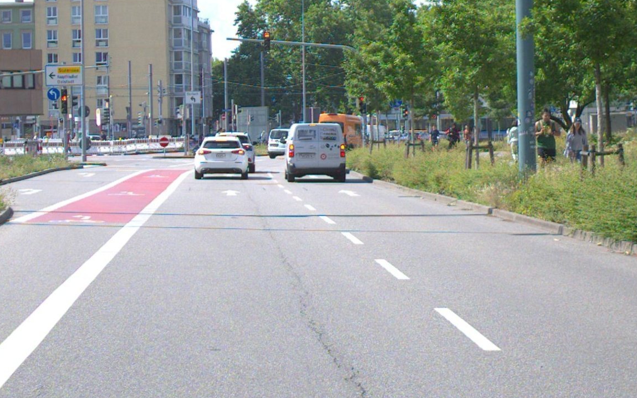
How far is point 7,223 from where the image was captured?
2757 centimetres

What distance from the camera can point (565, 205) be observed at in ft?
97.0

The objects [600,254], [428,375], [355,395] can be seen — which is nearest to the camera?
[355,395]

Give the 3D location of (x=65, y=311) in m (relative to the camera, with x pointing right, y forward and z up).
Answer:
(-2.01, 15.05, -0.89)

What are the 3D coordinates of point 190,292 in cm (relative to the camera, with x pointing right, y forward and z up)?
(-114, 1698, -83)

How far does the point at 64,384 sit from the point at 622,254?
41.9ft

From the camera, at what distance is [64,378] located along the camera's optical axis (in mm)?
11040

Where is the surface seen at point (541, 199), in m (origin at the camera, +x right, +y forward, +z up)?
(3.76, 32.14, 0.00)

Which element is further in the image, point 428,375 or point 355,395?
point 428,375

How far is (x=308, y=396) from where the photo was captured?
1052 centimetres

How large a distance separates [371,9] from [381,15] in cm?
51

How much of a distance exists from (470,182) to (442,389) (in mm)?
29877

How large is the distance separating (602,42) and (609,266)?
874cm

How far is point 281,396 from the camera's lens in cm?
1048

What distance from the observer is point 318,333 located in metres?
13.9

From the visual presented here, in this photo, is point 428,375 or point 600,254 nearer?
point 428,375

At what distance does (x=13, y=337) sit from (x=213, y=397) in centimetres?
304

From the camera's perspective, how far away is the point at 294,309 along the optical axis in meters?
15.6

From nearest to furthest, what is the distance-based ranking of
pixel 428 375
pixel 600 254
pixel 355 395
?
pixel 355 395 < pixel 428 375 < pixel 600 254

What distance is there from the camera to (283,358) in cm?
1223

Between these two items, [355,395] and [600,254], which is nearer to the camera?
[355,395]

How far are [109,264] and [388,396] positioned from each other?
984cm

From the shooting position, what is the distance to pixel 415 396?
35.0 ft
